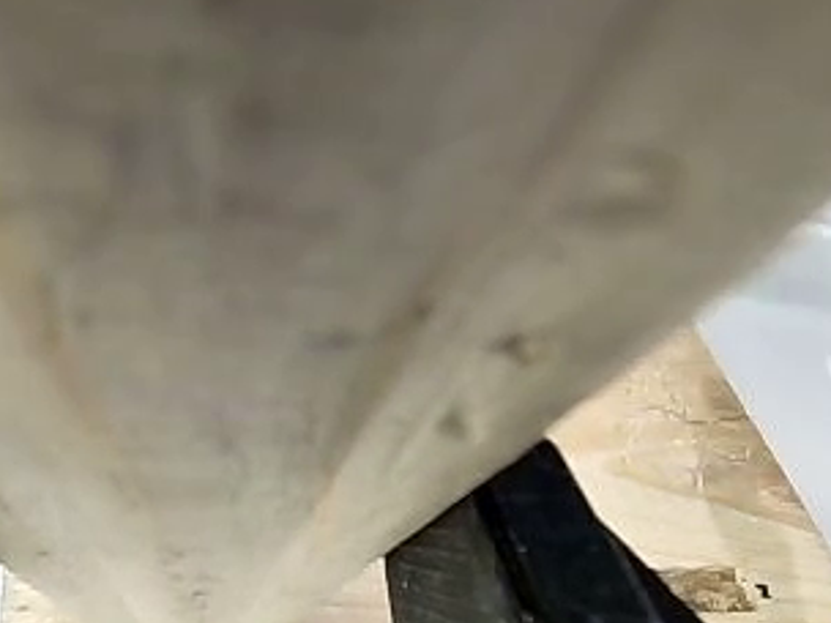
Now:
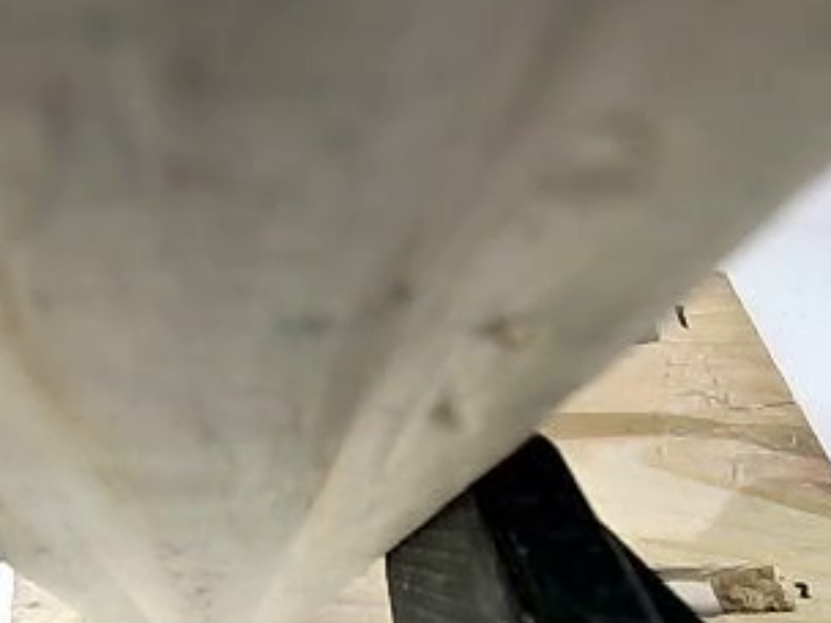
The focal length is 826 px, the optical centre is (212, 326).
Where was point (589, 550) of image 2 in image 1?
on the gripper
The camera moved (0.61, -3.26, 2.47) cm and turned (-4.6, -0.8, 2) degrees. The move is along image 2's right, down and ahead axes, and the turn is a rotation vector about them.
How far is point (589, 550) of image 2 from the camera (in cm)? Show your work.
In image 1: it moves with the camera, so can't triangulate
Estimated depth: about 6.3 cm
